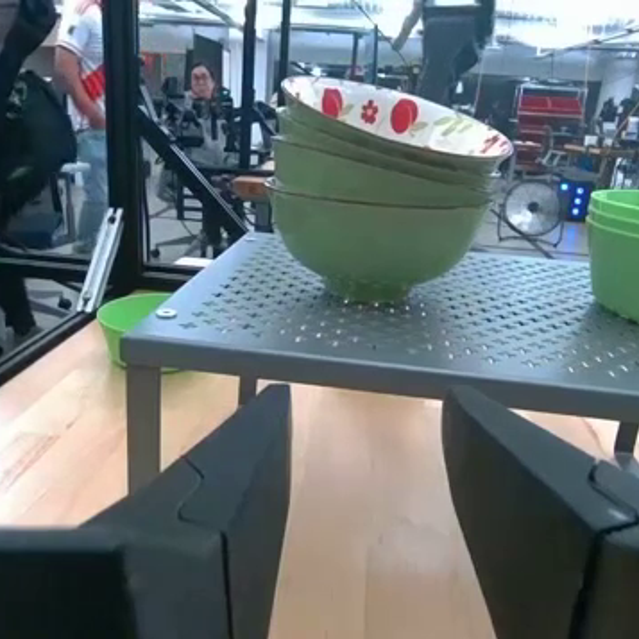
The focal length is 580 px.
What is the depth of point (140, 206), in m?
0.813
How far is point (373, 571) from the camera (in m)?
0.349
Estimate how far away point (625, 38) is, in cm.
309.2
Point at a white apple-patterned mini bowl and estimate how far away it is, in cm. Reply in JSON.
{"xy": [380, 117], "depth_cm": 33.6}
